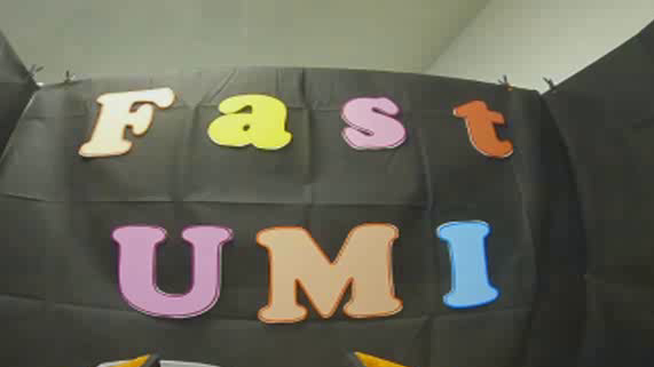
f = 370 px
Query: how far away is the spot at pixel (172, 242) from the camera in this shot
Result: The z-distance from the camera to the spot at pixel (172, 242) is 26 in.
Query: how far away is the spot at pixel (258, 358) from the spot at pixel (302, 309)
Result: The 3D distance between the spot at pixel (302, 309) and the spot at pixel (258, 358) comes to 5 in.
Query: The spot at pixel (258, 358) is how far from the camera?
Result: Seen from the camera, the spot at pixel (258, 358) lies at a depth of 24 in.
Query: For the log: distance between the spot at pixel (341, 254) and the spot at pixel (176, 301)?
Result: Measured in 3D, the distance from the spot at pixel (341, 254) to the spot at pixel (176, 301) is 13 in.
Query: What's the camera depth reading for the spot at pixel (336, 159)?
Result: In camera coordinates, the spot at pixel (336, 159) has a depth of 30 in.
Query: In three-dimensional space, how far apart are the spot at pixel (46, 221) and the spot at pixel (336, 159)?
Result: The distance of the spot at pixel (46, 221) from the spot at pixel (336, 159) is about 26 in.
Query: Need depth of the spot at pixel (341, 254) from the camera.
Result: The spot at pixel (341, 254) sits 27 in from the camera.
